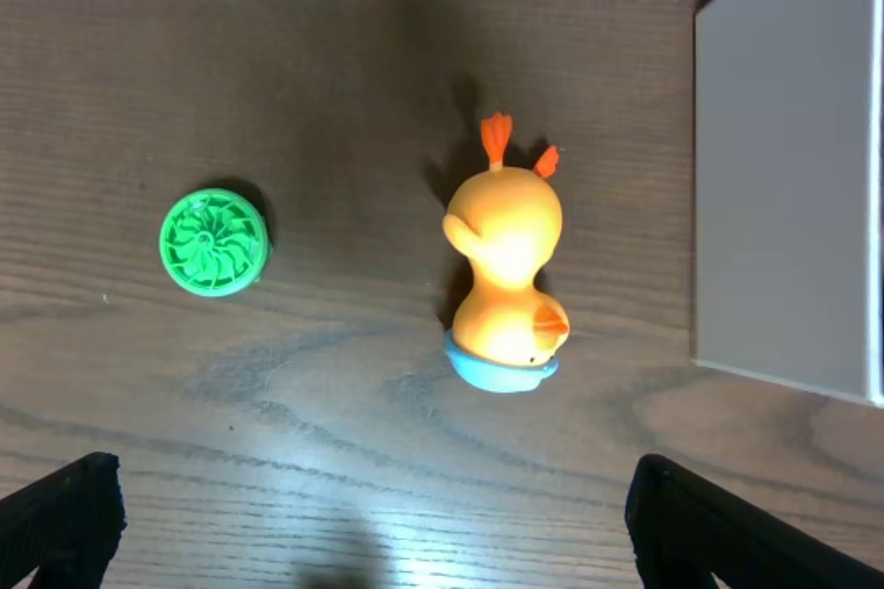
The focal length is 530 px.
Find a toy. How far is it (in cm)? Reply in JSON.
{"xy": [503, 221], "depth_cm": 23.3}
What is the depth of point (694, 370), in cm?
28.2
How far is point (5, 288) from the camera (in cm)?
27.9
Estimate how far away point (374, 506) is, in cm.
28.2
